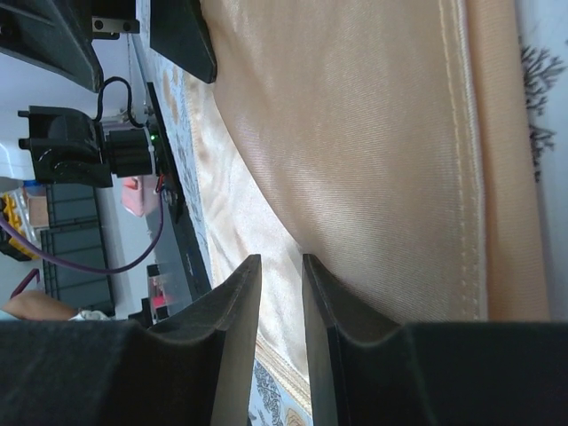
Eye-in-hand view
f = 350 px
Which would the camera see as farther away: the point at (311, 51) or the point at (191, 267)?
The point at (191, 267)
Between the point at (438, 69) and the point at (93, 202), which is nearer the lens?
The point at (438, 69)
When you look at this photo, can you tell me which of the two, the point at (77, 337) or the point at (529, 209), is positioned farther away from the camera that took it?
The point at (529, 209)
